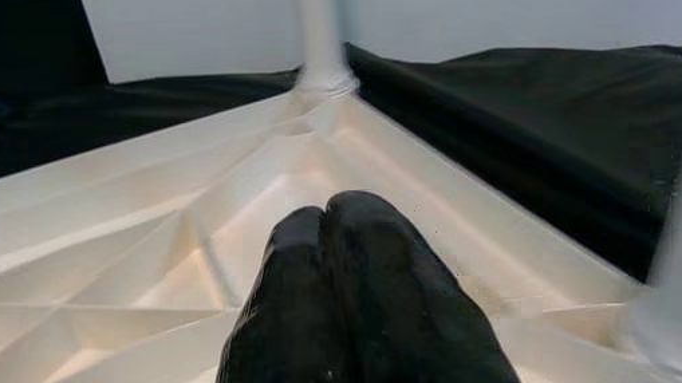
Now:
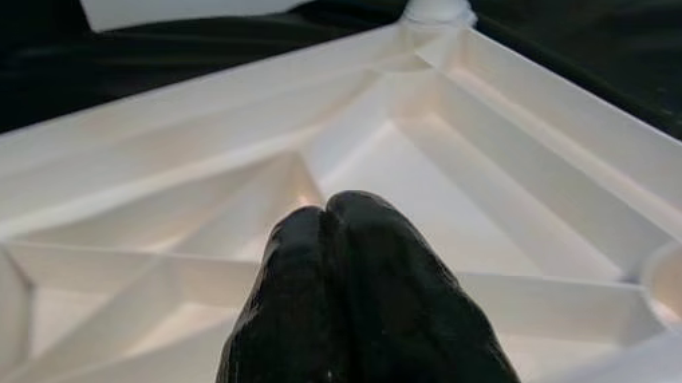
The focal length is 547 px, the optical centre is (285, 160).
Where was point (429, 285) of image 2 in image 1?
on the gripper
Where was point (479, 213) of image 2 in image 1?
hidden
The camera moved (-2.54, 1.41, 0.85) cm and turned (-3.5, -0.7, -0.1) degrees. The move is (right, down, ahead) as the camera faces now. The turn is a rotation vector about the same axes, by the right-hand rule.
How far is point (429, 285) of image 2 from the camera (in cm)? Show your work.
In image 1: it moves with the camera, so can't triangulate
Depth ≈ 6.6 cm
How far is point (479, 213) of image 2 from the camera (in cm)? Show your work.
In image 1: hidden, so can't triangulate
Depth ≈ 26.3 cm
